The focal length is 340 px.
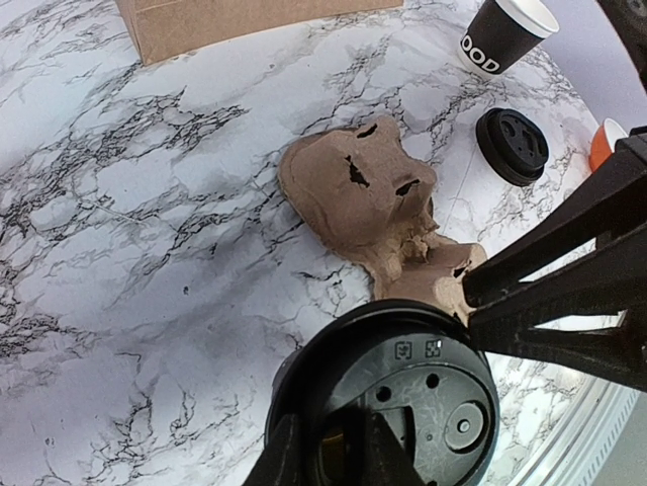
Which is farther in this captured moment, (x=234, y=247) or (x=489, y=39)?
(x=489, y=39)

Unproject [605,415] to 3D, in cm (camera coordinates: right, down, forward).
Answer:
(32.3, 19.4, 27.8)

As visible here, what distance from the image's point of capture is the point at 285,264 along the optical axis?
0.730 ft

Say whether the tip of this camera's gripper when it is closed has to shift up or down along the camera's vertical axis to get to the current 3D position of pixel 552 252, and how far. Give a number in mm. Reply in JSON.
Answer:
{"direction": "up", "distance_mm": 52}

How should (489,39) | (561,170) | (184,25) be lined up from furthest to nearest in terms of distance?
(561,170) > (489,39) > (184,25)

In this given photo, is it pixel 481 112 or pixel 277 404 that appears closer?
pixel 277 404

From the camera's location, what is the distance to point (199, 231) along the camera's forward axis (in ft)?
0.70

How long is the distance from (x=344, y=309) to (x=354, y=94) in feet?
0.61

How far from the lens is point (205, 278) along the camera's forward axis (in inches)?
8.07

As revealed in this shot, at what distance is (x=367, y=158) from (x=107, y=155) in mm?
184

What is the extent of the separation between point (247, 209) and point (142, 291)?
0.290ft

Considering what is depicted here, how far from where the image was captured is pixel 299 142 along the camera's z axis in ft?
0.79

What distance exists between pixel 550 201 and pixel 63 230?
1.484 feet

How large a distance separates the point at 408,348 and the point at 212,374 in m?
0.14

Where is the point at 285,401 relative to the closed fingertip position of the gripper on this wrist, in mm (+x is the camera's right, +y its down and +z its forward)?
(-14, -7, 4)

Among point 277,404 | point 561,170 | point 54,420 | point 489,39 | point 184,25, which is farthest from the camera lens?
point 561,170

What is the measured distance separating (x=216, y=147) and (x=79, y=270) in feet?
0.42

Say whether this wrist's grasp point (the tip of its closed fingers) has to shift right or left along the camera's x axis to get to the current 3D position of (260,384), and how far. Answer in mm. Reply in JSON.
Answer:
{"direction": "left", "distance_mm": 44}

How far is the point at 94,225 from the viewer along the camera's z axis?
0.627 ft

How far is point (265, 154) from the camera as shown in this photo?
0.789 feet

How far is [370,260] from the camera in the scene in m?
0.23

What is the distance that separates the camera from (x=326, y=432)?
0.09 meters

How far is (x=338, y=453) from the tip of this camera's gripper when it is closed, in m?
0.009

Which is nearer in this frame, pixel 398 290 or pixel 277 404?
pixel 277 404

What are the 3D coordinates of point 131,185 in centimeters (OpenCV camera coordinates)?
(-13.6, -4.4, 20.6)

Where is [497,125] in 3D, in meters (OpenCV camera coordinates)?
(0.166, -0.123, 0.294)

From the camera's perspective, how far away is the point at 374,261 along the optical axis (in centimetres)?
22.6
